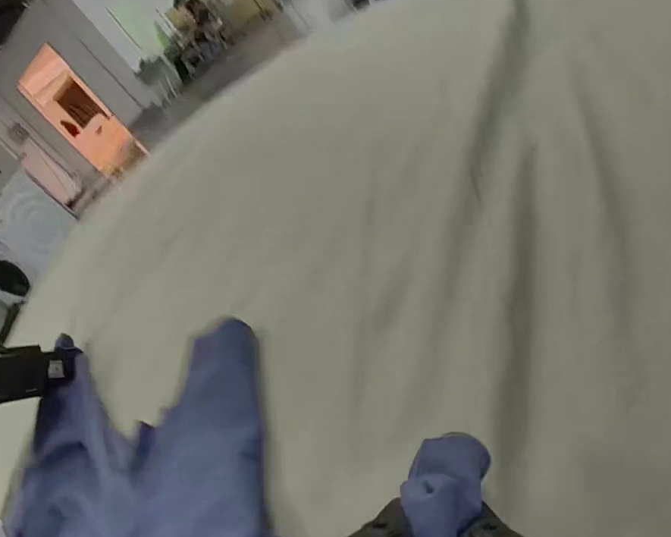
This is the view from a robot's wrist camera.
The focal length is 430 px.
- far object the spot at (518, 525) vs the spot at (346, 120): spot at (346, 120)
- front-most of the spot at (115, 445), the spot at (323, 415): spot at (323, 415)
- the spot at (246, 218) camera depth (centimeters): 37.2
- the spot at (337, 420) distance from viewpoint (centimeters): 18.3
- the spot at (416, 315) distance to camera (centimeters): 19.2
